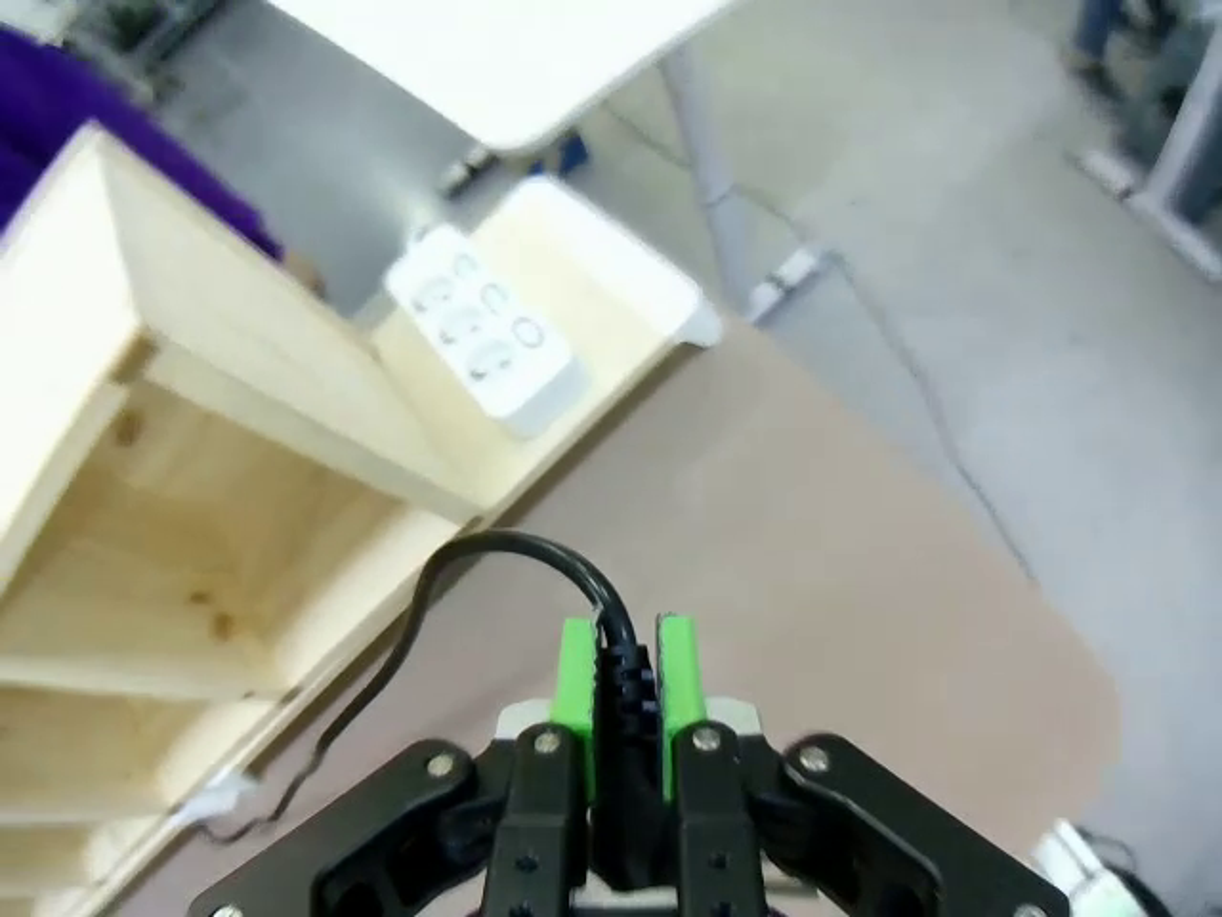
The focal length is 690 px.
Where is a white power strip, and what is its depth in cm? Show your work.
Position in the image: (516, 363)
Endpoints: (449, 366), (517, 299)
Span in the image = sqrt((517 - 449)^2 + (366 - 299)^2) = 95 px
Actual span: about 6.5 cm
Distance = focal length * actual span / span in the image = 690 * 6.5 / 95 = 47.2 cm
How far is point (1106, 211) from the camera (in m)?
1.31
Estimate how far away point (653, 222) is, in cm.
165.0
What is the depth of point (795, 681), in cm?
42.1
